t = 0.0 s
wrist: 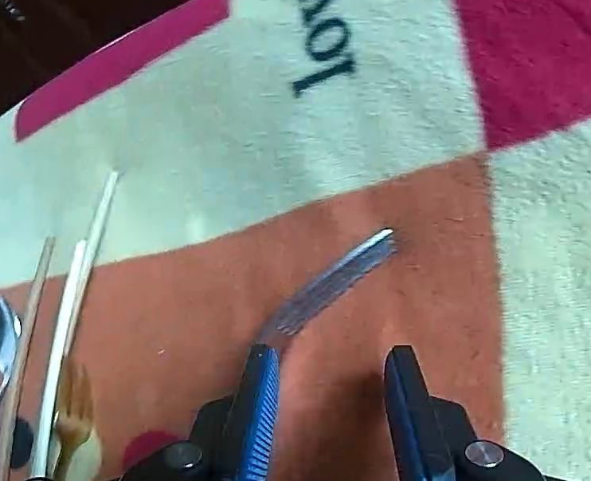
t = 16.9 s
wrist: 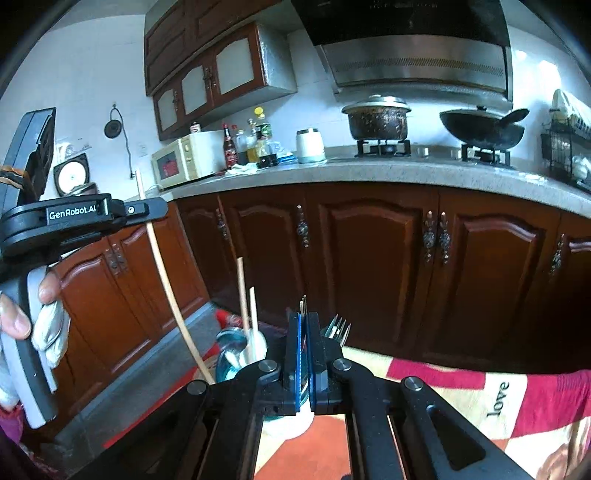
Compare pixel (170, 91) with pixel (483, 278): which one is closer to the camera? Pixel (483, 278).
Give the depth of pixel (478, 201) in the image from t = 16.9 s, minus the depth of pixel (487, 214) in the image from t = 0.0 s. 28.4 cm.
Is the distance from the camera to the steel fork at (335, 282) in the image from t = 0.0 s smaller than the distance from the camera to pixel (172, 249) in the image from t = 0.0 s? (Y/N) Y.
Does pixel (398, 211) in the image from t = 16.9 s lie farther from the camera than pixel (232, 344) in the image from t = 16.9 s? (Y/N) Y.
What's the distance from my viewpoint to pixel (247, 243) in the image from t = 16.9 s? 93.1 cm.
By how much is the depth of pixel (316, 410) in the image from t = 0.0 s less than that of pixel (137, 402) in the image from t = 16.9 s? 64.0 cm.
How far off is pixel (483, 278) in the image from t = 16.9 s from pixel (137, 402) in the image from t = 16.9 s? 153.4 cm.
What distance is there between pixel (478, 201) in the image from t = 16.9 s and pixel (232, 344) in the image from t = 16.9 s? 61.0 cm.
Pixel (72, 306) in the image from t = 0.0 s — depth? 20.5 cm.
